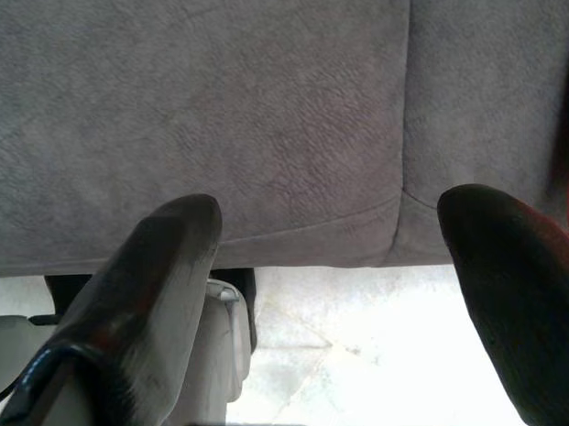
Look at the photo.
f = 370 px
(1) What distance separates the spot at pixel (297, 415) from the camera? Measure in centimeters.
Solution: 66.4
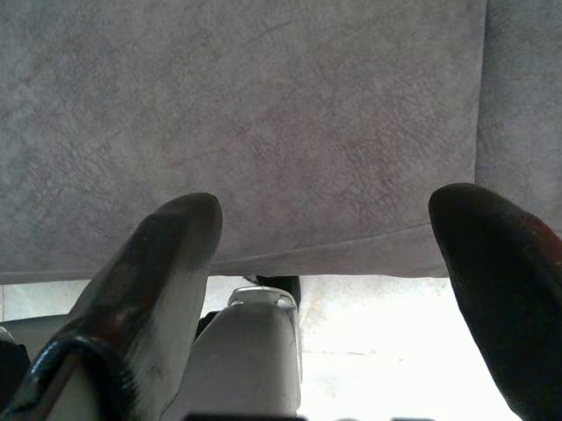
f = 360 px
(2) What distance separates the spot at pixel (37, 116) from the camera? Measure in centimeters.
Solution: 21.4
